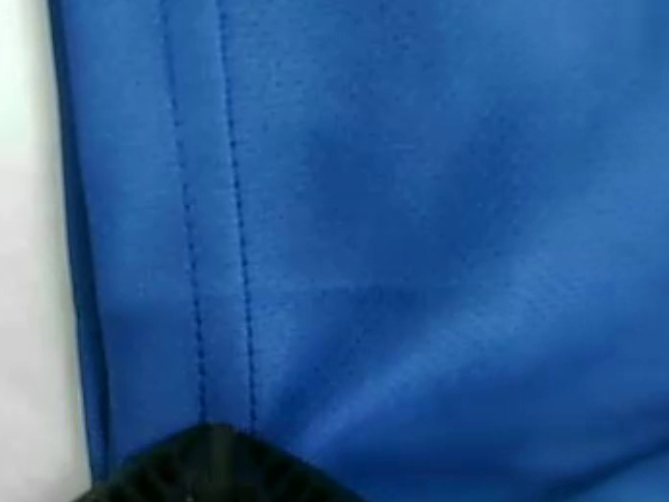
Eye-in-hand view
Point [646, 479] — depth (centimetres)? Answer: 11.9 cm
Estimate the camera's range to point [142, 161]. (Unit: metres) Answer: 0.117 m
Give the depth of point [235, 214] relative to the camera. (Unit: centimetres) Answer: 11.8 cm
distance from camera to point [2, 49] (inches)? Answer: 4.7 in
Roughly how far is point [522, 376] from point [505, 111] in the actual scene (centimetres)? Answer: 3.5 cm
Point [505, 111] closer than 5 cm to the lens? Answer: No
